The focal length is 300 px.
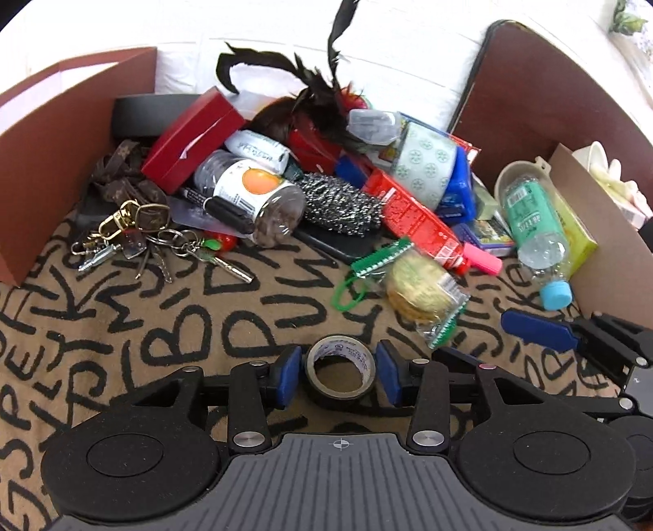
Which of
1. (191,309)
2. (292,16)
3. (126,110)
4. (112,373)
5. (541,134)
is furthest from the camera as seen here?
(541,134)

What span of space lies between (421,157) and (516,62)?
21.9 cm

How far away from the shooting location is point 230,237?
201 mm

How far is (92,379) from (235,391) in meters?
0.117

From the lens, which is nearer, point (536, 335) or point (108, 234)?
point (108, 234)

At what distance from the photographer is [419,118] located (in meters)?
0.337

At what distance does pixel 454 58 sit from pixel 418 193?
0.203 metres

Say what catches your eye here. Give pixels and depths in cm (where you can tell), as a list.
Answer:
- letter-patterned mat [184,327]: 16.0 cm
- brown board [543,98]: 28.1 cm
- orange label [253,196]: 18.1 cm
- brown box [61,135]
- black tape roll [341,372]: 16.8 cm

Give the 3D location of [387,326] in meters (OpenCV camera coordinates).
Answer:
(0.032, 0.032, 0.196)

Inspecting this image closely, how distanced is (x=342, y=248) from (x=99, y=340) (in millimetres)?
178

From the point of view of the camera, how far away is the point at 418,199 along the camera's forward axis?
24.7 centimetres

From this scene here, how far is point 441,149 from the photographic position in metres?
0.234

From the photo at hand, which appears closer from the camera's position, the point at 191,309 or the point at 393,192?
the point at 191,309

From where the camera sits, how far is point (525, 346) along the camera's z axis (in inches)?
8.55

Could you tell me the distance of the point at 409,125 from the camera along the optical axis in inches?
9.44

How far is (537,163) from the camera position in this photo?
0.997 ft

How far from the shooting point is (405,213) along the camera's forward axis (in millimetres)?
243

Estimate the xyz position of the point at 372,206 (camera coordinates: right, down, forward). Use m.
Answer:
(0.027, -0.055, 0.234)
